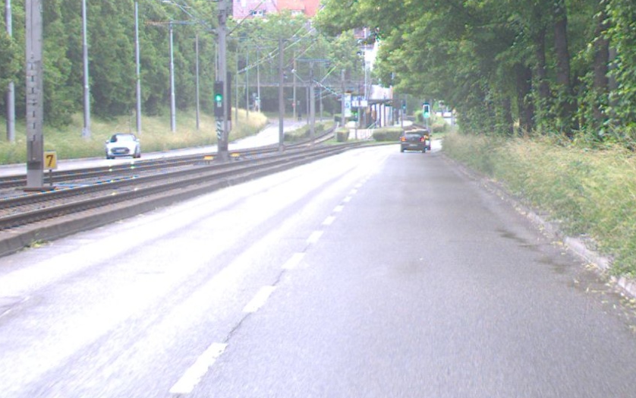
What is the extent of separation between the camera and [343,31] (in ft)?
249

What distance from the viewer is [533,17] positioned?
227 feet

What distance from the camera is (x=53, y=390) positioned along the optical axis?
14.3 m

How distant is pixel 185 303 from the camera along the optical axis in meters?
21.0

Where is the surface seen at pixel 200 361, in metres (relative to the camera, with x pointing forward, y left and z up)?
(15.93, 0.71, -0.99)

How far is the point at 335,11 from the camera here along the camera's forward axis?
7580cm

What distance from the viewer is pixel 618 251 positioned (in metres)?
26.7

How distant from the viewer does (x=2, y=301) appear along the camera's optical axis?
2052 centimetres

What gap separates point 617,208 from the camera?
3119 cm

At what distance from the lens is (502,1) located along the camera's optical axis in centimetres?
6318

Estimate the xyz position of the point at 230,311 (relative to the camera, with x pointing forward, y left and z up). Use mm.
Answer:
(19993, 672, -856)
